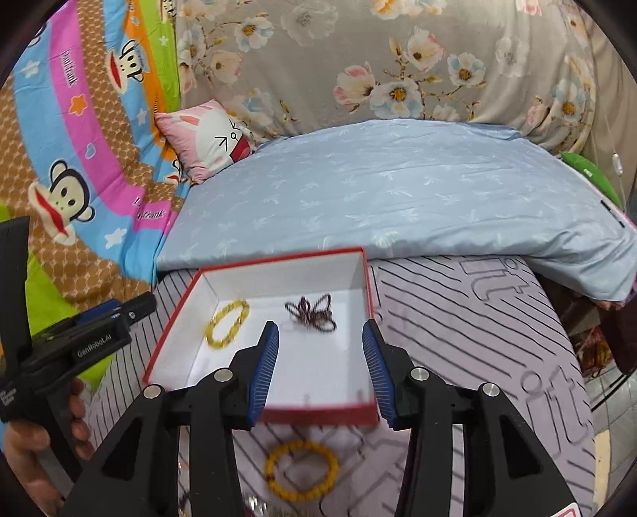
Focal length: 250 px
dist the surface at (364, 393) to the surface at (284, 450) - 9.4 centimeters
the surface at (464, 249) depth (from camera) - 30.7 centimeters
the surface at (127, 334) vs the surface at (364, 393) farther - the surface at (364, 393)
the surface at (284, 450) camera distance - 17.7 centimeters
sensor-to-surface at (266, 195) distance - 54.0 centimeters
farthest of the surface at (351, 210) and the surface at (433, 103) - the surface at (433, 103)
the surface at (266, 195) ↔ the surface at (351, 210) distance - 22.8 centimeters
